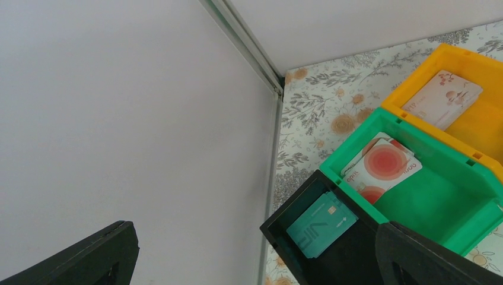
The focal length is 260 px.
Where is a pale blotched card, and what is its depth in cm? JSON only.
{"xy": [442, 98], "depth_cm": 35.1}
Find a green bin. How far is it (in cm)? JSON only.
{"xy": [451, 214], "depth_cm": 33.0}
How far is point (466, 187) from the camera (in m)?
0.317
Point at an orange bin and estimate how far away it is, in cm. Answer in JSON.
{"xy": [474, 127], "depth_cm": 35.3}
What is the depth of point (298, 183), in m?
0.451
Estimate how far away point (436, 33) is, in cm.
43.4
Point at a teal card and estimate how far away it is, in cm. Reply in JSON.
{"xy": [322, 224], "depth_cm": 38.3}
